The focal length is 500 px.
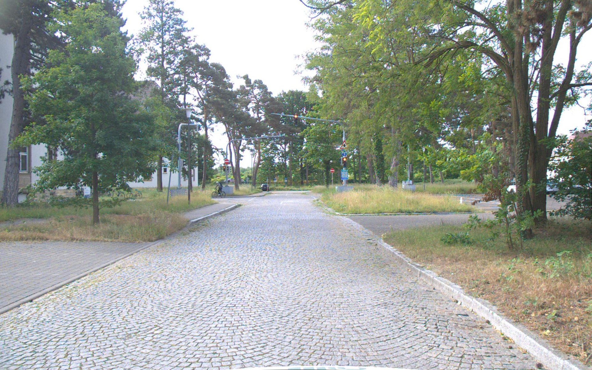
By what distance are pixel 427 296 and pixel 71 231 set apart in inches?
439

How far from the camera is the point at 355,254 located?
35.7 ft

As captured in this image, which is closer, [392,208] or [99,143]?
[99,143]

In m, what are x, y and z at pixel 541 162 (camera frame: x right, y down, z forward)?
(5.82, -0.44, 12.05)

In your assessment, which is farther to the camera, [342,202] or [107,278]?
[342,202]

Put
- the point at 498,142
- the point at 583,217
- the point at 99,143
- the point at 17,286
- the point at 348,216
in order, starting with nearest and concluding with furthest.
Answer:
1. the point at 17,286
2. the point at 498,142
3. the point at 583,217
4. the point at 99,143
5. the point at 348,216

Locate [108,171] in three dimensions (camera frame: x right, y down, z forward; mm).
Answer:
(-6100, -307, 15760)

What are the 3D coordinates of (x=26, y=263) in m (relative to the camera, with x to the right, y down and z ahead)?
(-5.72, 1.63, 10.40)

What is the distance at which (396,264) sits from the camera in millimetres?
9915

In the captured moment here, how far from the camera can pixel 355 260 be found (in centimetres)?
979

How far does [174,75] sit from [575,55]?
2056 inches

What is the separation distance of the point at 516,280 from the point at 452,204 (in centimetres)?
1908

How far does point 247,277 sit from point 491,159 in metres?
4.49

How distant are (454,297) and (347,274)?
207 cm

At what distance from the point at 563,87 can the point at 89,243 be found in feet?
42.8

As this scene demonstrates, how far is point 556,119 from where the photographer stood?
40.7 feet

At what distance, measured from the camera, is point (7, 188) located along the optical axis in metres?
26.7

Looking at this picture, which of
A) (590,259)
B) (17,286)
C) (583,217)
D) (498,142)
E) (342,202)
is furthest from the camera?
(342,202)

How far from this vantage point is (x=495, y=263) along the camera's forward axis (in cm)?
731

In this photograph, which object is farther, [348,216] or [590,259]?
[348,216]

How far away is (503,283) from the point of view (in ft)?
21.3

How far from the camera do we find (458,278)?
739 cm

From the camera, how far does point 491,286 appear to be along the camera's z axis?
655 centimetres
